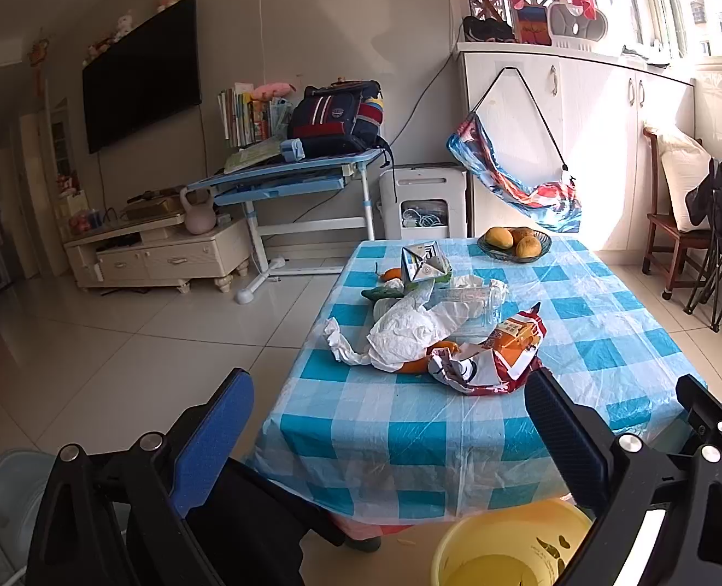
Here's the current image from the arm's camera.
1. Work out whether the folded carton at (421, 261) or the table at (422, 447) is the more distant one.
The folded carton.
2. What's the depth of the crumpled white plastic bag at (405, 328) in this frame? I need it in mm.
368 millimetres.
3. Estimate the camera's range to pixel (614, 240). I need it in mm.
1241 millimetres.
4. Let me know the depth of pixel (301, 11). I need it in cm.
120.2 centimetres.
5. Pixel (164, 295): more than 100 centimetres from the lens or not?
Yes.
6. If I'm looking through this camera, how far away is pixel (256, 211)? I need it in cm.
175.1 centimetres.
